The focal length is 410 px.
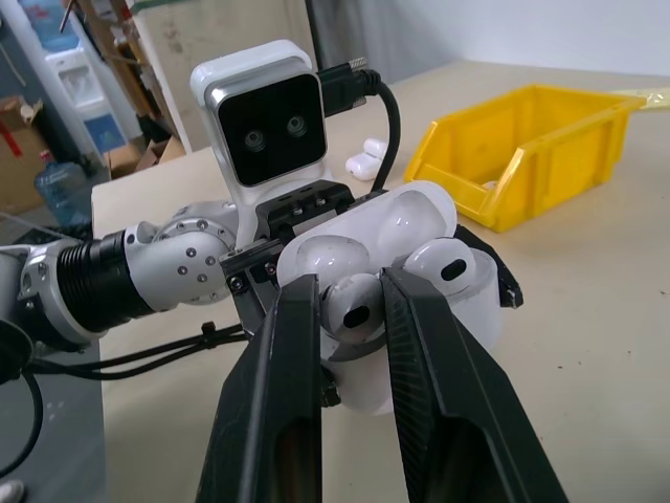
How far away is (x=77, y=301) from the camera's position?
24.1 cm

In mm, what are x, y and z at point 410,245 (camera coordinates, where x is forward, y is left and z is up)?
(116, -23, 2)

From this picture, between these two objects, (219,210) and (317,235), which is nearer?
(317,235)

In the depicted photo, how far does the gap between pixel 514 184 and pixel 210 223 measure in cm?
24.3

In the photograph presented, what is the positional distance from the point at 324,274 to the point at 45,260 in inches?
8.35

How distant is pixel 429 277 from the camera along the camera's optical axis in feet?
0.348

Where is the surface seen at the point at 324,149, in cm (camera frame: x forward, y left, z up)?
(17.9, 0.3, 4.4)

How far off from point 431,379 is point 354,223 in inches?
2.43

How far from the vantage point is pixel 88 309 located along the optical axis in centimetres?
24.4

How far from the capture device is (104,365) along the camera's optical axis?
307 millimetres

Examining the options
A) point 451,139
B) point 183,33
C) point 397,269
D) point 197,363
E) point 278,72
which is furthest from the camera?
point 183,33

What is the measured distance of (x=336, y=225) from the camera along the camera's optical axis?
0.117 meters

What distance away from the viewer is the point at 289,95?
0.523 feet

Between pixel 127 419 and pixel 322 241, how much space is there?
244 millimetres

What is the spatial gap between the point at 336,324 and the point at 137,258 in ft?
0.608

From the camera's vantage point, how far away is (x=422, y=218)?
11.8 centimetres

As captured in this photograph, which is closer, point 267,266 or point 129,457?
point 267,266

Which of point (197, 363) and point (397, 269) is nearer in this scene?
point (397, 269)

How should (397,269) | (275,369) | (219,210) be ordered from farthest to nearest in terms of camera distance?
(219,210) > (397,269) > (275,369)

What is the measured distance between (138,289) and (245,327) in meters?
0.125

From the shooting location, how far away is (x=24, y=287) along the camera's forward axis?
9.34 inches

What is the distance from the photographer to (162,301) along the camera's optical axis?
0.252 metres

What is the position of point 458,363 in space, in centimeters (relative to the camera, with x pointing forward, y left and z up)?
(6.6, -2.0, -1.8)
